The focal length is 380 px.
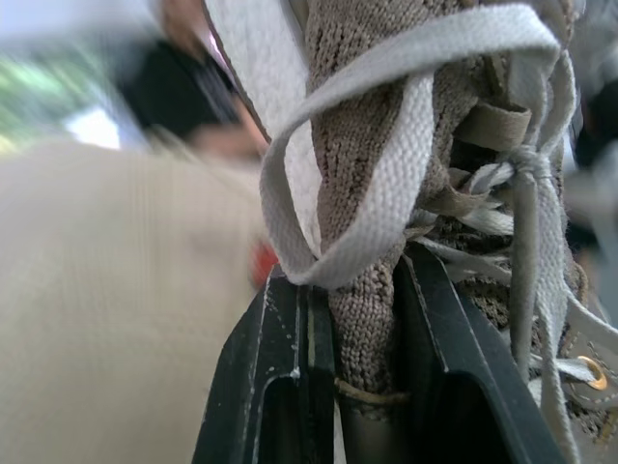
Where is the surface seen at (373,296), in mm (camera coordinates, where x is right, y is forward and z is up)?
(11, 67, -11)

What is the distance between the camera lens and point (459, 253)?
87 millimetres

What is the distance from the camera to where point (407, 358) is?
0.067 m

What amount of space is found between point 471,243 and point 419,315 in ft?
0.113

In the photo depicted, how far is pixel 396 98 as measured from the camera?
0.203 feet

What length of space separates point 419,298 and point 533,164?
0.037 meters

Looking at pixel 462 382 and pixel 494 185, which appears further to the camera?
pixel 494 185

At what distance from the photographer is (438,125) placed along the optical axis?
0.068 m

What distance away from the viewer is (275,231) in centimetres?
7.5

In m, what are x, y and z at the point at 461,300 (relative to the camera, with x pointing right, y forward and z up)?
(0.027, 0.068, -0.012)

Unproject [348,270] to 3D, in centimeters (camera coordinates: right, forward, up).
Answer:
(0.6, 6.4, -0.6)

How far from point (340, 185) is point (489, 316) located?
4.6 centimetres

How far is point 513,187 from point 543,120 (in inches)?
0.60

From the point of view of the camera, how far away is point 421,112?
6.0cm

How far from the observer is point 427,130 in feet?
0.198

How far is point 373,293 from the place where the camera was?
0.067 m

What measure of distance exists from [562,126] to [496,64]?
0.027 meters

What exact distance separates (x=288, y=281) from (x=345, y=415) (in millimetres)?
25

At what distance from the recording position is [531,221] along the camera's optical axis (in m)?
0.074
